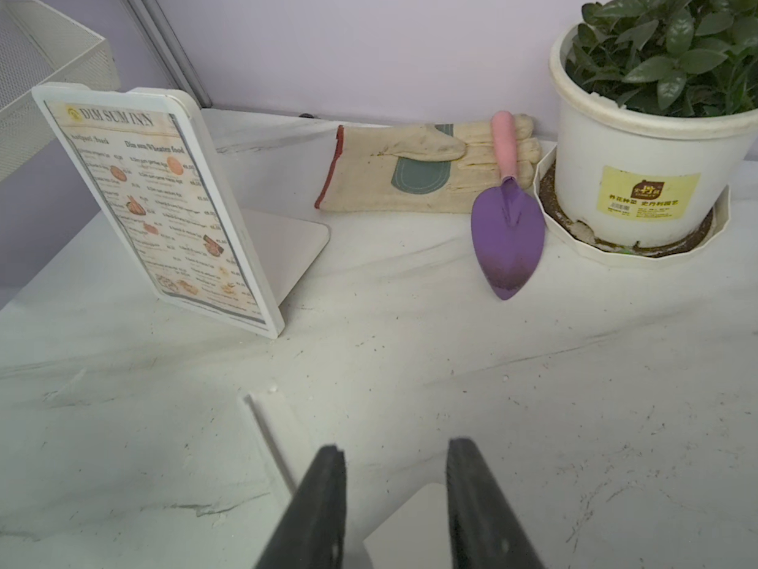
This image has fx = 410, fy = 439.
<question>Quick check: fingertips to the purple trowel, along the approach axis, how far?</question>
<answer>29.1 centimeters.</answer>
<question>Quick check: fingertips to the potted plant, along the approach axis, how far?</question>
<answer>19.7 centimeters.</answer>
<question>Quick check: fingertips to the cloth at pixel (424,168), along the approach axis, how far?</question>
<answer>39.6 centimeters.</answer>
<question>From the wrist camera's point of view, how high or low is the potted plant relative to the gripper's aim?</question>
<answer>Up by 5.9 centimeters.</answer>
